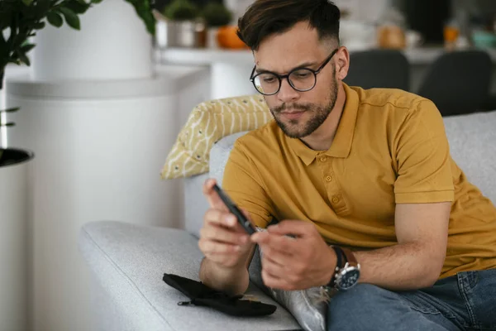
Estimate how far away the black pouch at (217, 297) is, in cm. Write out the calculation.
Edge pixels: (162, 278), (274, 312)
Physical size ≈ 24.4 cm
Apparent size = √((274 - 162)² + (312 - 278)²) = 117 px
Focal length ≈ 780 px
Depth = focal length × physical size / apparent size = 780 × 24.4 / 117 = 162.7 cm
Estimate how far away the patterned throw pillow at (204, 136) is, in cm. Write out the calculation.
Edge pixels: (161, 175), (259, 95)
Physical size ≈ 35.7 cm
Apparent size = √((259 - 161)² + (175 - 95)²) = 127 px
Depth = focal length × physical size / apparent size = 780 × 35.7 / 127 = 219.3 cm
